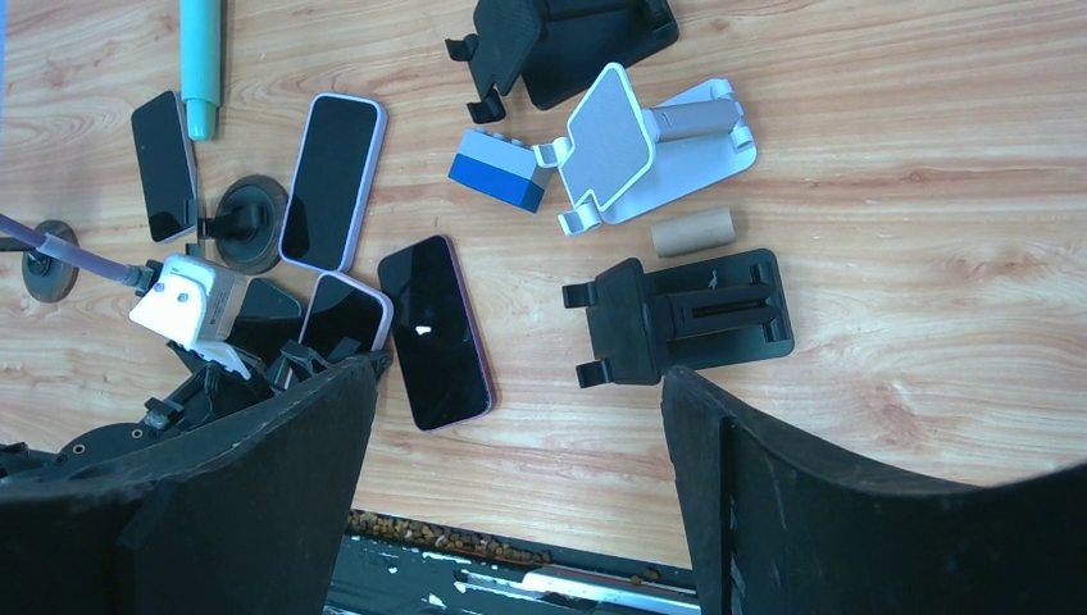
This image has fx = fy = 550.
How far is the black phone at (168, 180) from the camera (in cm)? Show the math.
Actual size ≈ 14.8 cm
Endpoints: (154, 98), (179, 236)
Size in the image = √((179 - 154)² + (236 - 98)²) = 140 px
Distance from the camera = focal length × actual size / size in the image = 550 × 14.8 / 140 = 58.1 cm
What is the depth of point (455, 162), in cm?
40.3
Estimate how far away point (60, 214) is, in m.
0.621
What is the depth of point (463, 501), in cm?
42.6
